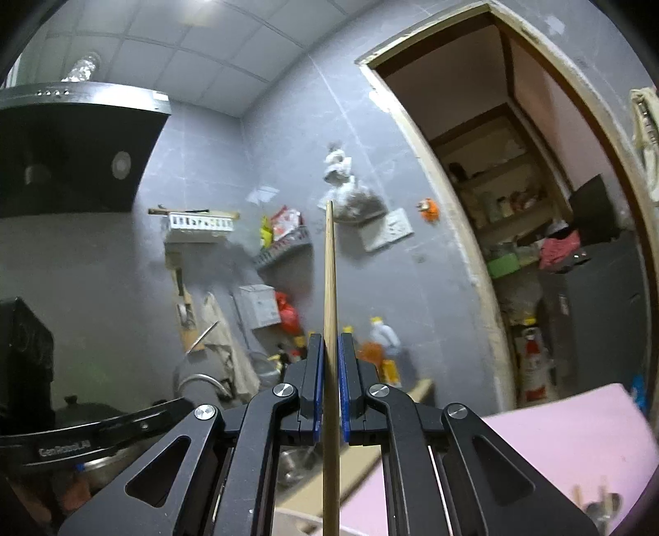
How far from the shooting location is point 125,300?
1.960ft

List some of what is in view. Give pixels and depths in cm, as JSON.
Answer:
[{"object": "chopstick", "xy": [330, 330], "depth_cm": 13.0}]

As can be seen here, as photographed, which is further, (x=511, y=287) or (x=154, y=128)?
(x=511, y=287)

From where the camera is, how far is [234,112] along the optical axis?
123.0 cm

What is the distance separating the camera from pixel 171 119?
907mm

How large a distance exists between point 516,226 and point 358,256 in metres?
1.47

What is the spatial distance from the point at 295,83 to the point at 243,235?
81.3 cm

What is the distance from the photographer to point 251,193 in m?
1.17

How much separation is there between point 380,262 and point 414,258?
116 mm

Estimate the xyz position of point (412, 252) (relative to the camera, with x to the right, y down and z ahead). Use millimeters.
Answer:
(263, -72, 748)

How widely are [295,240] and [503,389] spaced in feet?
2.88

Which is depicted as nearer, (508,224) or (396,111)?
(396,111)

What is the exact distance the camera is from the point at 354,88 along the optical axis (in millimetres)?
814

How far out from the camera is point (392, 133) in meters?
0.75

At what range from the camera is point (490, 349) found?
61.3 cm

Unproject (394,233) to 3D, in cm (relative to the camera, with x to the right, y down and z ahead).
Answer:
(21.2, -13.2, 77.3)

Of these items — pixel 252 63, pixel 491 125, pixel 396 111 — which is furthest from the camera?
pixel 491 125

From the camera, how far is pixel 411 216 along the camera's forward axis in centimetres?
74.2
